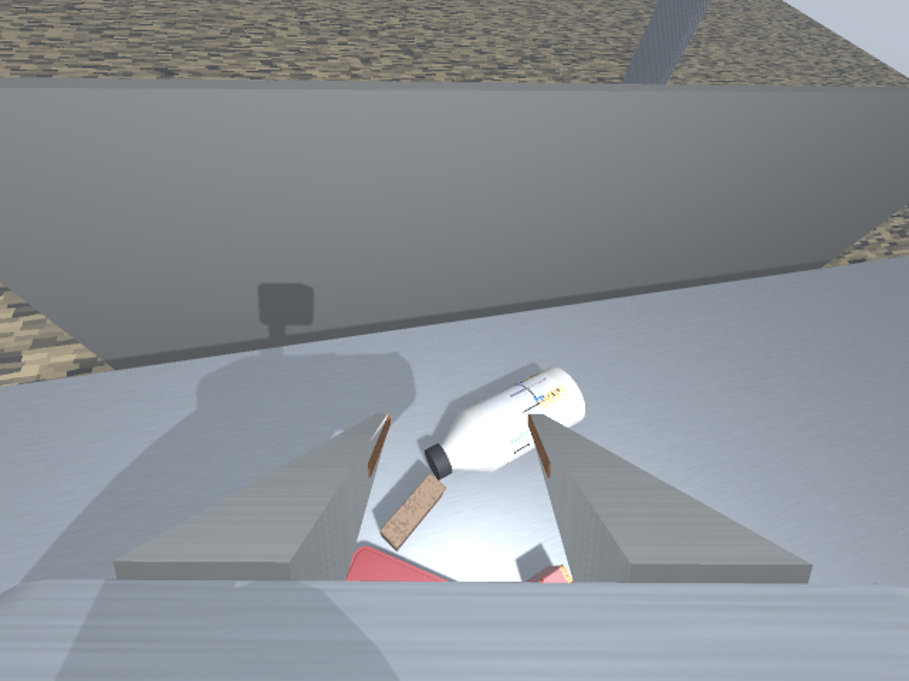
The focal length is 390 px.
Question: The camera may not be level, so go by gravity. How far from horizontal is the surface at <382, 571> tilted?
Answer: 0 deg

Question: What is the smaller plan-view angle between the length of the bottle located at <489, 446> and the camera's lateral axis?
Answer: 30 deg

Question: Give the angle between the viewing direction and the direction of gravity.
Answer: 33 deg

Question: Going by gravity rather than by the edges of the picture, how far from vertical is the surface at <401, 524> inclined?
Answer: 89 deg

